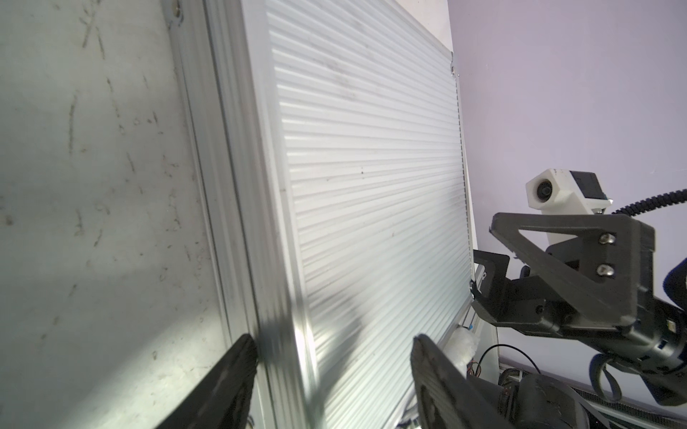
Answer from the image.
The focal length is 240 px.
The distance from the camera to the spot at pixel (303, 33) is 0.084 metres.
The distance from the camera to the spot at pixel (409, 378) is 0.138 metres.
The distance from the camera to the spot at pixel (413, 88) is 0.148 metres.
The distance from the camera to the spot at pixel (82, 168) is 0.088 metres.
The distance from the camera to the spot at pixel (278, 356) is 0.086 metres.
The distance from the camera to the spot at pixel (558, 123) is 0.417 metres.
